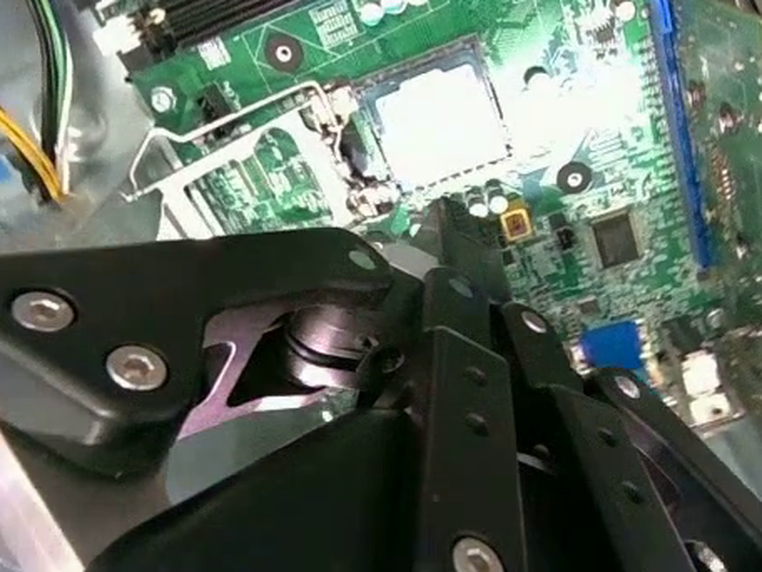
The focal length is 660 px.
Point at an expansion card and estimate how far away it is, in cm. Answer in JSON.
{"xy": [727, 139], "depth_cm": 17.7}
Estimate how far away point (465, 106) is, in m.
0.21
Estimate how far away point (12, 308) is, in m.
0.07
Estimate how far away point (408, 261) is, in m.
0.14
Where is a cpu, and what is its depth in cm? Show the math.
Position in the image: (441, 121)
Edges: (381, 146), (493, 104)
Apparent size = sqrt((493 - 381)^2 + (146 - 104)^2) = 120 px
True size ≈ 3.9 cm
Depth = focal length * true size / apparent size = 660 * 3.9 / 120 = 21.4 cm
